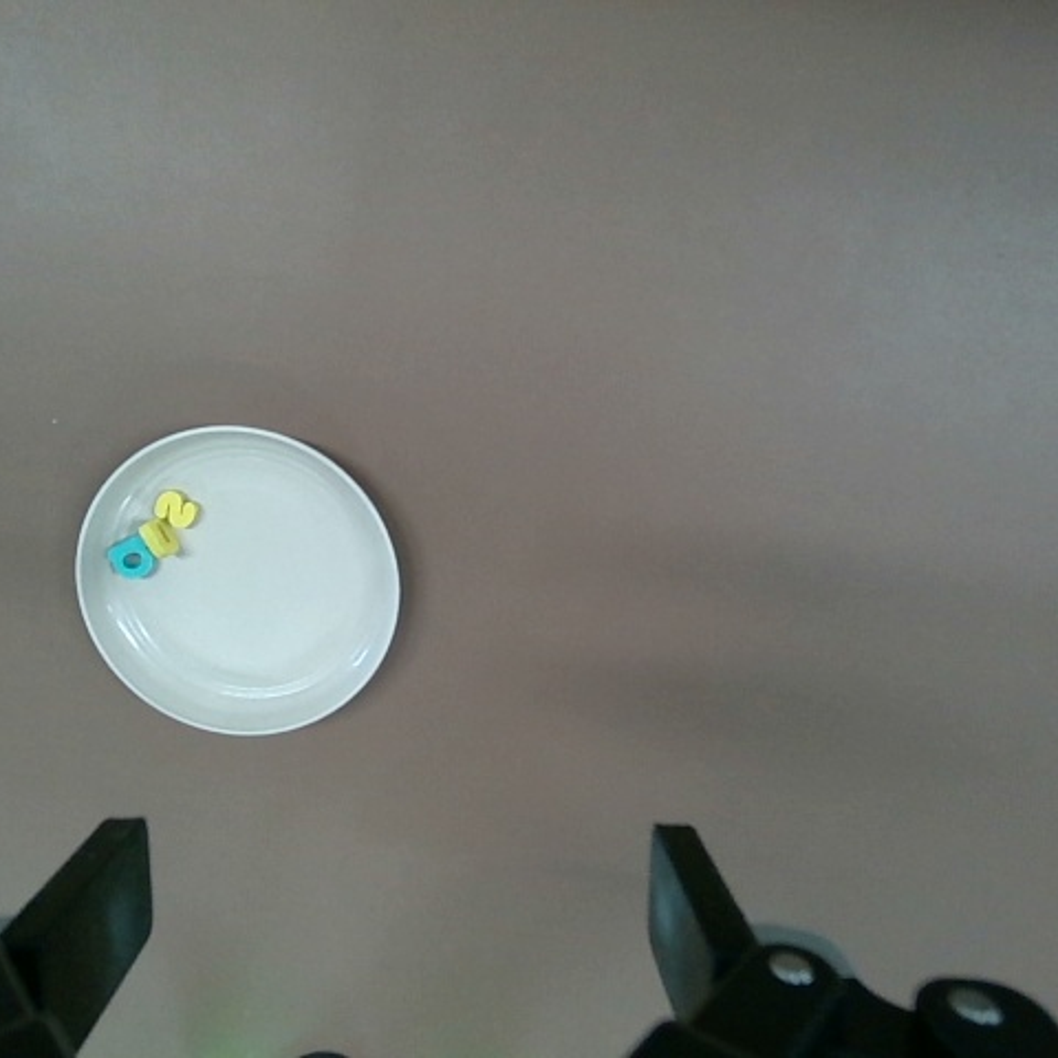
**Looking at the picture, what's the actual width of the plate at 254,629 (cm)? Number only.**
20.0

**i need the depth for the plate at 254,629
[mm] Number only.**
552

